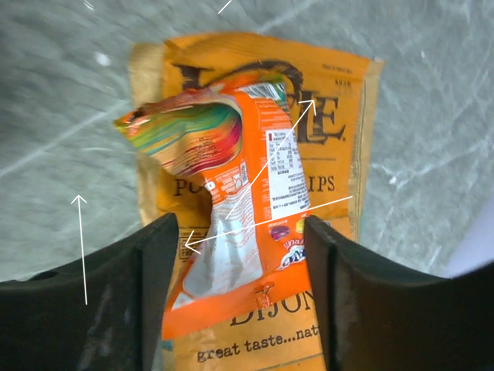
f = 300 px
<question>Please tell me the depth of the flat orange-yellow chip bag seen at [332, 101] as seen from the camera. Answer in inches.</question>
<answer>approx. 10.1 inches</answer>
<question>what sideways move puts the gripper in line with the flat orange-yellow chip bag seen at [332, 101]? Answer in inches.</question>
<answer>2.8 inches to the right</answer>
